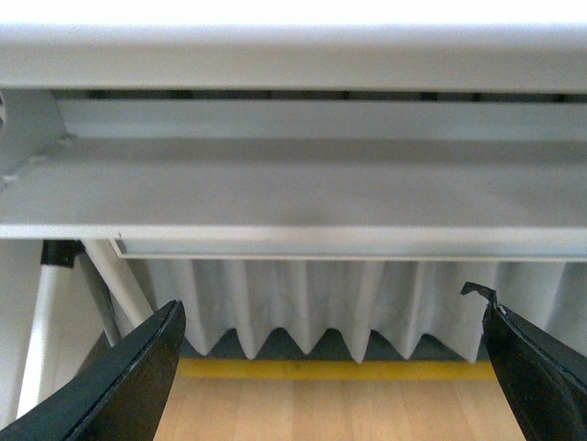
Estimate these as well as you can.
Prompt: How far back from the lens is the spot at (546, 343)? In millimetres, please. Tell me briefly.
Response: The z-distance from the camera to the spot at (546, 343) is 79 millimetres.

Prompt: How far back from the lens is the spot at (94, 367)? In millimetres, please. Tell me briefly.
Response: The z-distance from the camera to the spot at (94, 367) is 72 millimetres.

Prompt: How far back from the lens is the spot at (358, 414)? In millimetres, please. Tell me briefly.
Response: The z-distance from the camera to the spot at (358, 414) is 739 millimetres.

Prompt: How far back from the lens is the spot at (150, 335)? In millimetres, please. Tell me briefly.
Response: The z-distance from the camera to the spot at (150, 335) is 82 millimetres.

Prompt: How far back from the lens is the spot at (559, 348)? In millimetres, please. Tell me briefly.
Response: The z-distance from the camera to the spot at (559, 348) is 77 millimetres.

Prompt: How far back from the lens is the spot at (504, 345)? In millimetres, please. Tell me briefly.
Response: The z-distance from the camera to the spot at (504, 345) is 87 millimetres.

